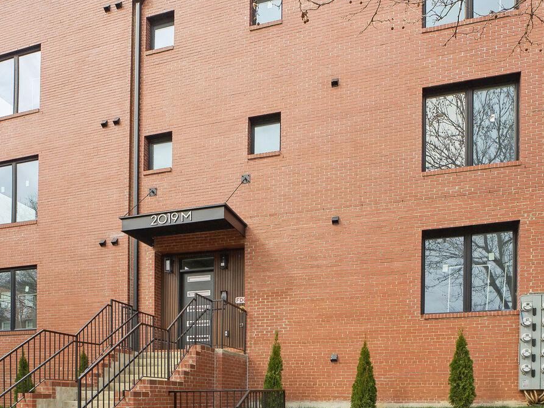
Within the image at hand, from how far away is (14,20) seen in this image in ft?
58.3

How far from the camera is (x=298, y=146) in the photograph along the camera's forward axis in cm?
1401

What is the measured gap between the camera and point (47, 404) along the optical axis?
11.2 metres

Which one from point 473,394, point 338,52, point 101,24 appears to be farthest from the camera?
point 101,24

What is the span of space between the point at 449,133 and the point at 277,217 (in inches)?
146

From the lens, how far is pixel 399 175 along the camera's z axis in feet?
43.1

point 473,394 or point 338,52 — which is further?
point 338,52

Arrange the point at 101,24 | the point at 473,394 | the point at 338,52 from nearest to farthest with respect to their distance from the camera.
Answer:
the point at 473,394 → the point at 338,52 → the point at 101,24

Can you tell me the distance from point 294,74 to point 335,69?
87 centimetres

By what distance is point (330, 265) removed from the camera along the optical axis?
13503 mm

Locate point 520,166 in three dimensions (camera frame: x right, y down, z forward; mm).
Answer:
(4367, -663, 12352)

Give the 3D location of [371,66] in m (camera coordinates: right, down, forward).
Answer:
(1.94, -2.67, 13.58)

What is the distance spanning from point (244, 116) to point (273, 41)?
1.65 meters

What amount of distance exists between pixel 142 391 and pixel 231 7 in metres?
8.56

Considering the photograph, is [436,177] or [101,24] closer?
[436,177]

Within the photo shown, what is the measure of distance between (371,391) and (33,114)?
1050 centimetres

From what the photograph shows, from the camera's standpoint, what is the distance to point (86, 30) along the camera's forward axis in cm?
1666

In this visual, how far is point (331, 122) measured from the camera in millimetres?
13784

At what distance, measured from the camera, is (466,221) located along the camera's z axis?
1255 cm

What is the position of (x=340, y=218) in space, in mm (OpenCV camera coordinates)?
(1305, 279, 13494)

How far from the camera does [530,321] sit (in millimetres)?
11822

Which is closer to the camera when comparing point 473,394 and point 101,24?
point 473,394

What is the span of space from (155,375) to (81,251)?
4.83 metres
